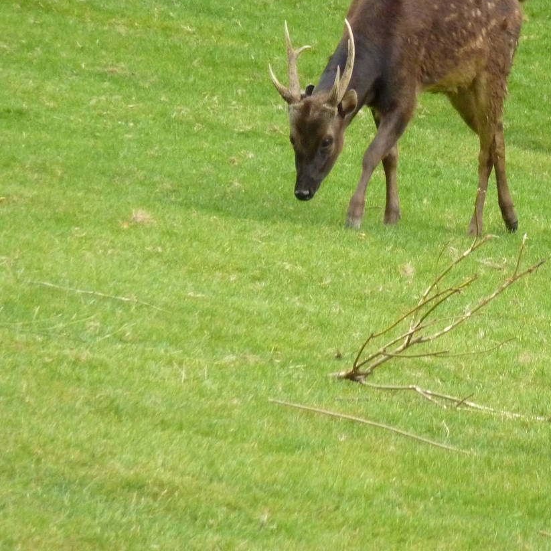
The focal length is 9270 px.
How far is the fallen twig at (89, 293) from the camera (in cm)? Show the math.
Edges: (31, 282), (160, 307)
True size: about 32.4 cm
Size in the image = sqrt((160 - 31)^2 + (307 - 282)^2) = 131 px
Depth = focal length * true size / size in the image = 9270 * 32.4 / 131 = 2292.7 cm
